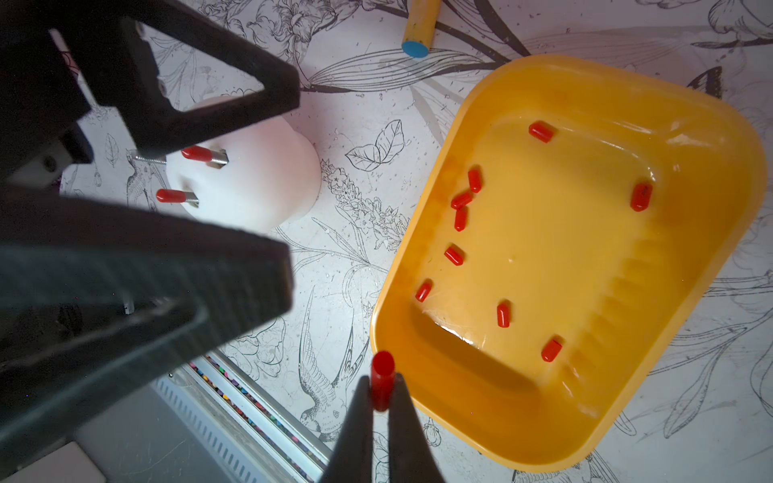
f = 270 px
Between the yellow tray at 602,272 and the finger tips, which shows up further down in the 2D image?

The finger tips are further down in the 2D image.

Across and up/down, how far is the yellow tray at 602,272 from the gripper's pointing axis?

The sideways and vertical offset from the gripper's axis to the yellow tray at 602,272 is 17.7 cm to the right and 3.3 cm down.

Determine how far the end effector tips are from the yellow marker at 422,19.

The gap is 26.6 cm.

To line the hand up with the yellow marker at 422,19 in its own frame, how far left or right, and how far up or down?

Move the gripper 3.5 cm to the right and 13.9 cm up.

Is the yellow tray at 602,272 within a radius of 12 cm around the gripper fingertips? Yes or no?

no

